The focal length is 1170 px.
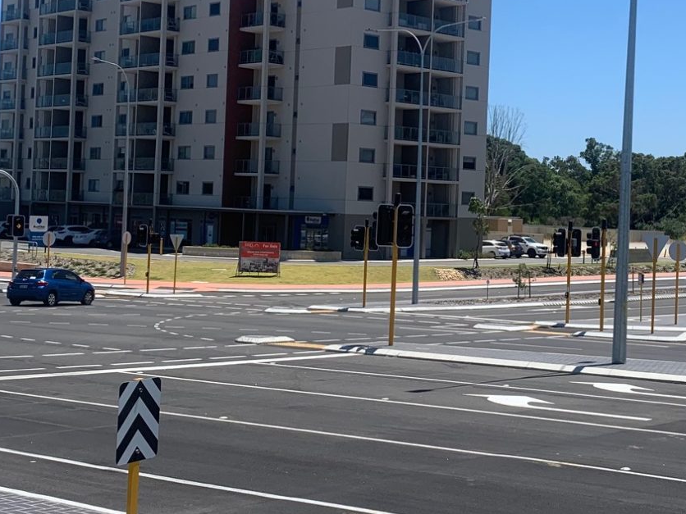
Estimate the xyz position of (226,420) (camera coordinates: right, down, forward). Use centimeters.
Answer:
(-162, 231, 1719)

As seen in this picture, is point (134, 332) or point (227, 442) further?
point (134, 332)

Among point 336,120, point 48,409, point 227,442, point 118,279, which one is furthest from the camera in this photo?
point 336,120

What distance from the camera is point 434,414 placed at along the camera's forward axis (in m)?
18.0

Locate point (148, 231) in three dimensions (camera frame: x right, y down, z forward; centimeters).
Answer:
(-849, -118, 5269)

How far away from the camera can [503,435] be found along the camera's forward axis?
16.1 meters

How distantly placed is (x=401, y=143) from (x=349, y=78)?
5.77 meters

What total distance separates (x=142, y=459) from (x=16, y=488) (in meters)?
2.56

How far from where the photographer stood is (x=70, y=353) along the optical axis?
1060 inches

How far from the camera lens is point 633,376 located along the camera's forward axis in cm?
2344

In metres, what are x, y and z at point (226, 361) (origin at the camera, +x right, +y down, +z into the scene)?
(-2.45, 2.21, 25.58)

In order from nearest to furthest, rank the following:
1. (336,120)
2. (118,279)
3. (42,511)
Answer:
(42,511) → (118,279) → (336,120)

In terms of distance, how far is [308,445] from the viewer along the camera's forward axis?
15135 millimetres

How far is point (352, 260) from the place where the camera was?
77296mm

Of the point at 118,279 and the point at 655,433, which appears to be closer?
the point at 655,433

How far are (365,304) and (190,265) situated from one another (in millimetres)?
26118

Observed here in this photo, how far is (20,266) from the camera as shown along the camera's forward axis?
6549 cm

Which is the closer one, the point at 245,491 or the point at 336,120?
the point at 245,491

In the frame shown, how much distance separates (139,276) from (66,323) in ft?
92.0

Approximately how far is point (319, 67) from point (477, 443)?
66.0 m

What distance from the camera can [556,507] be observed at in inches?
457

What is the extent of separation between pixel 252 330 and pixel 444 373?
11.6m

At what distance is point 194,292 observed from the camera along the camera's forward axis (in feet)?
181
